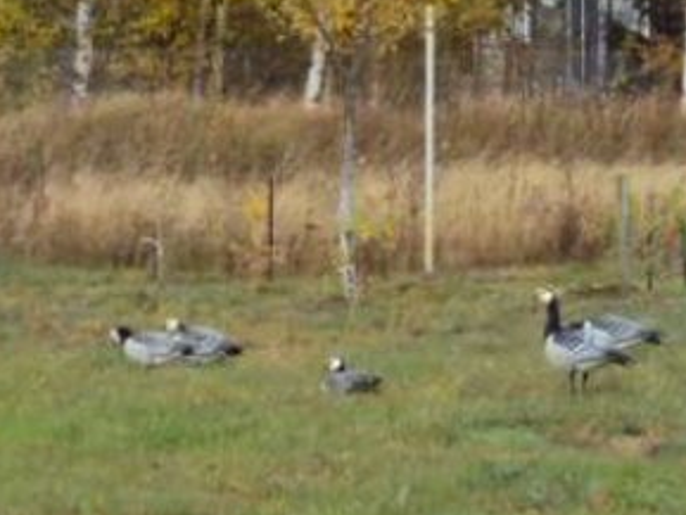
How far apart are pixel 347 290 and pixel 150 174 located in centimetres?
595

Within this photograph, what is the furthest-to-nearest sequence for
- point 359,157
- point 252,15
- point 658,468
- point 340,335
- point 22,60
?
point 252,15
point 22,60
point 359,157
point 340,335
point 658,468

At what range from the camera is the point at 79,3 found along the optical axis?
109 ft

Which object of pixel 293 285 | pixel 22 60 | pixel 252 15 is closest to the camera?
pixel 293 285

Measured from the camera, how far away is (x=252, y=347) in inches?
558

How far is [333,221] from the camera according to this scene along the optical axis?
20032 mm

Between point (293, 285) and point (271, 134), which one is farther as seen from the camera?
point (271, 134)

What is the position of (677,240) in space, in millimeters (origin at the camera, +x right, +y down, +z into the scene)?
(2770, -139, 18866)

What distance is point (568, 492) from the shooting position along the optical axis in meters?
9.14

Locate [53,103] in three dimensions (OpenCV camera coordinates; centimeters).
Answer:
(-324, -172, 2586)

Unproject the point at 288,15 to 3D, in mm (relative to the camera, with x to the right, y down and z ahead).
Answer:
(-440, -1961, 18674)

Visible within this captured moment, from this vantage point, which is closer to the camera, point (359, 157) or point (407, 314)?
point (407, 314)

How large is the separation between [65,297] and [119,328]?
3.50 metres

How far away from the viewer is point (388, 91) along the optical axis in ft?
91.5

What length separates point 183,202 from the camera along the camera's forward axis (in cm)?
2105

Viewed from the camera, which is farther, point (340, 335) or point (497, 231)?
point (497, 231)

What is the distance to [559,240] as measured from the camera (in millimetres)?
20386

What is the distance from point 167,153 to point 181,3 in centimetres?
1142

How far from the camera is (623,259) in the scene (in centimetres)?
1807

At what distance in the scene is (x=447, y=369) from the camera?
510 inches

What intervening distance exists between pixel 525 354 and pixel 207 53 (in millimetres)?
19730

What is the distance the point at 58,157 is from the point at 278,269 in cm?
447

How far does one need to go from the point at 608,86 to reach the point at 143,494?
851 inches
